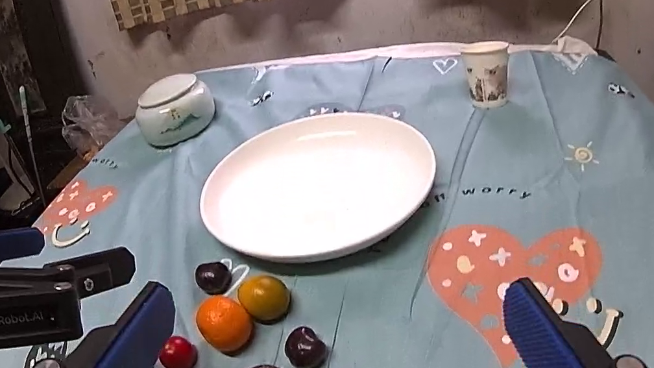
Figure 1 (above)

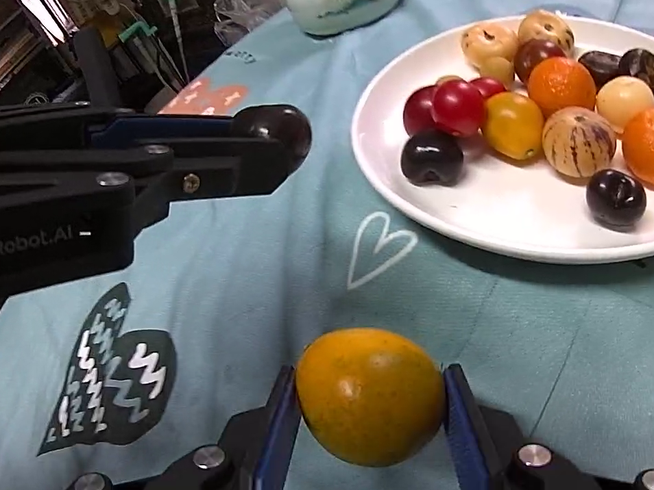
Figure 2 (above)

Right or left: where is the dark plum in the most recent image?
right
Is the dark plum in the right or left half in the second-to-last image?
left
